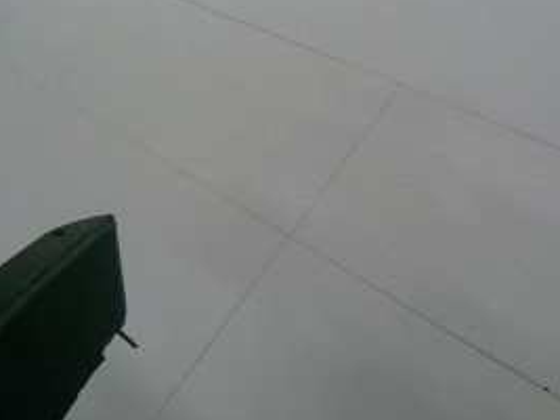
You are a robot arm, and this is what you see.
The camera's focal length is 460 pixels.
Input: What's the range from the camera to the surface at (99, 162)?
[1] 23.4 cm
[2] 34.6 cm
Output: [1] 23.4 cm
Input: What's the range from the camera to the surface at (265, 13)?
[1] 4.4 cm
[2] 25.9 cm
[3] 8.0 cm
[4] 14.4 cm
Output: [2] 25.9 cm
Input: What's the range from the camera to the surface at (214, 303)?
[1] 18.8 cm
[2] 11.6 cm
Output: [1] 18.8 cm
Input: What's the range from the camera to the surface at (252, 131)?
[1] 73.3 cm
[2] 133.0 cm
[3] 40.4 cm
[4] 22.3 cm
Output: [4] 22.3 cm
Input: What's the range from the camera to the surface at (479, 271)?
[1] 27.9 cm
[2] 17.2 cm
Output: [2] 17.2 cm
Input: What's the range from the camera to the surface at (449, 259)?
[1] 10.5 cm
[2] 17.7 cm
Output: [2] 17.7 cm
